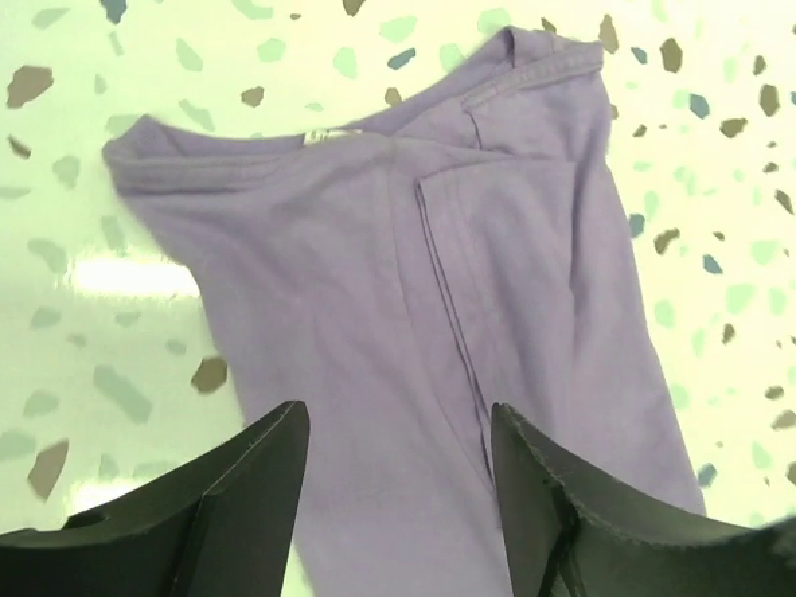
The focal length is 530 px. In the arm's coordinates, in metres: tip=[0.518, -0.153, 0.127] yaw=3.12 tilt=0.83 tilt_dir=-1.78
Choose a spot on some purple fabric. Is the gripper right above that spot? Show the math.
Purple fabric: pixel (413, 272)
Where the gripper would land: (358, 368)
Gap right in the image ~ 0.028 m
Gap up in the image ~ 0.049 m
Image right, in the arm's axes = (cos(yaw), sin(yaw)) = (cos(3.12), sin(3.12)) = (-1.000, 0.022)
Image up, in the arm's axes = (-sin(yaw), cos(yaw)) = (-0.022, -1.000)
Move = gap right * image right + gap up * image up = 0.028 * (-1.000, 0.022) + 0.049 * (-0.022, -1.000) = (-0.029, -0.048) m
New position = tip + move = (0.518, -0.153) + (-0.029, -0.048) = (0.489, -0.201) m
Length of the move = sqrt((-0.029)**2 + (-0.048)**2) = 0.056 m
Lined up (within 0.02 m)? 0.056 >= 0.02, so no
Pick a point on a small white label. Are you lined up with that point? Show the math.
Small white label: pixel (317, 135)
Where the gripper would land: (358, 368)
Gap right in the image ~ -0.020 m
Gap up in the image ~ 0.113 m
Image right, in the arm's axes = (cos(yaw), sin(yaw)) = (cos(3.12), sin(3.12)) = (-1.000, 0.022)
Image up, in the arm's axes = (-sin(yaw), cos(yaw)) = (-0.022, -1.000)
Move = gap right * image right + gap up * image up = -0.020 * (-1.000, 0.022) + 0.113 * (-0.022, -1.000) = (0.018, -0.113) m
New position = tip + move = (0.518, -0.153) + (0.018, -0.113) = (0.536, -0.266) m
Length of the move = sqrt(0.018**2 + (-0.113)**2) = 0.114 m
Lined up (within 0.02 m)? 0.114 >= 0.02, so no
